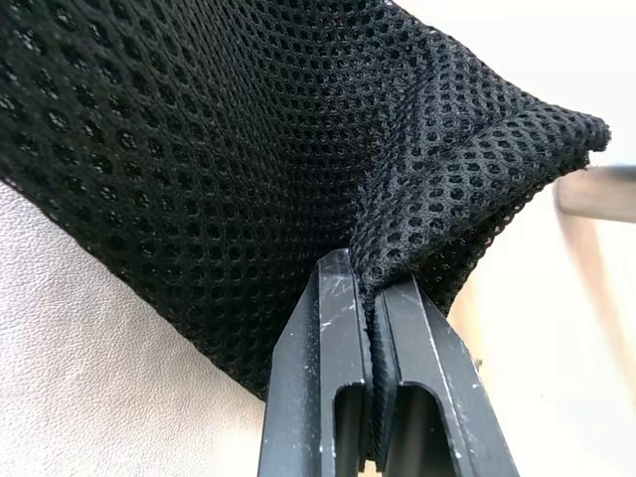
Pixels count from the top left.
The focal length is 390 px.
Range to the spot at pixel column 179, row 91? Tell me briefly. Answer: 7.1 cm or so.
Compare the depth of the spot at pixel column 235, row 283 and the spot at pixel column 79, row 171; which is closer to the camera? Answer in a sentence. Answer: The spot at pixel column 79, row 171 is closest.
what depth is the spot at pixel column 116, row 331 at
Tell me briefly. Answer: Roughly 9.7 cm.
